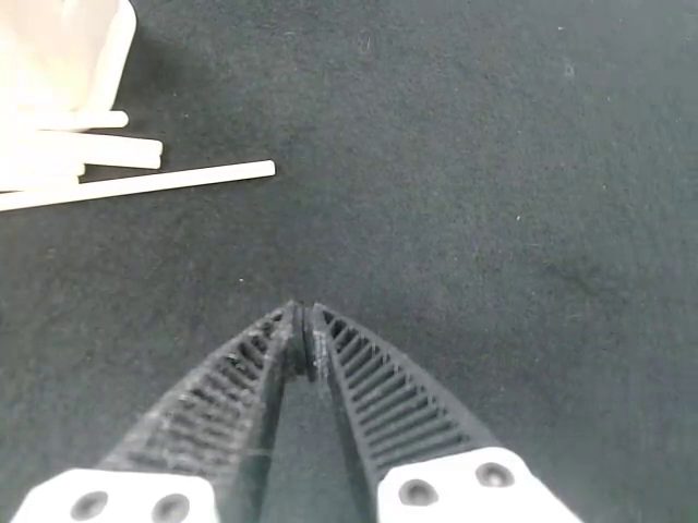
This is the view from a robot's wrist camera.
Comparing the spot at pixel <49, 496> with the spot at pixel <349, 157>, the nearer to the camera is the spot at pixel <49, 496>.
Comparing the spot at pixel <366, 286> with the spot at pixel <229, 445>, the nearer to the camera is the spot at pixel <229, 445>.
Comparing the spot at pixel <51, 148> with the spot at pixel <495, 24>, the nearer to the camera is the spot at pixel <51, 148>.
